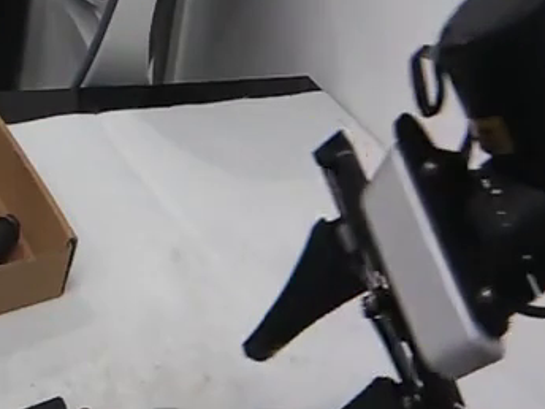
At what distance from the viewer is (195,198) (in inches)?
23.72

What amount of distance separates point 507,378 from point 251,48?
501 mm

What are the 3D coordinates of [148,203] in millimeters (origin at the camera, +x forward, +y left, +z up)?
(576, 92, 1)

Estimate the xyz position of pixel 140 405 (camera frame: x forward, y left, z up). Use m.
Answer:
(0.414, 0.071, -0.108)

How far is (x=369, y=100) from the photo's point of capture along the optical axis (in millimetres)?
798

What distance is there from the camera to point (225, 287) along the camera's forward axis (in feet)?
1.714

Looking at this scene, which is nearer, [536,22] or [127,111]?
[536,22]

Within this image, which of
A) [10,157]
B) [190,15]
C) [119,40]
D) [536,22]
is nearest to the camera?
[536,22]

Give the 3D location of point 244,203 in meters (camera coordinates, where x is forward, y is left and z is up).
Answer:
(0.618, 0.022, 0.001)

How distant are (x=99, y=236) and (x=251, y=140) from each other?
226 mm

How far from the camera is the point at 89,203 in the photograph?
55.3cm

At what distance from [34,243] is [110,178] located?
0.110 metres

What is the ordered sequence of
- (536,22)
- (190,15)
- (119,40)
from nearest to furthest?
1. (536,22)
2. (119,40)
3. (190,15)

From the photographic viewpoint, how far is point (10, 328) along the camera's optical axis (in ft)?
1.407

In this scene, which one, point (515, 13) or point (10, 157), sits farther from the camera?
point (10, 157)

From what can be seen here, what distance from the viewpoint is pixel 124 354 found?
1.447 ft

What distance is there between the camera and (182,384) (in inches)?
17.17

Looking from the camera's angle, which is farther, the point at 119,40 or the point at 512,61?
the point at 119,40

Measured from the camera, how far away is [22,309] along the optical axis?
443 mm

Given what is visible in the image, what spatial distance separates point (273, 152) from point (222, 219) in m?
0.135

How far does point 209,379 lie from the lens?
44.7 centimetres

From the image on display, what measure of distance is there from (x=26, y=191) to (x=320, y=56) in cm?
42.2

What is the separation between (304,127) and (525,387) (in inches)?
12.98
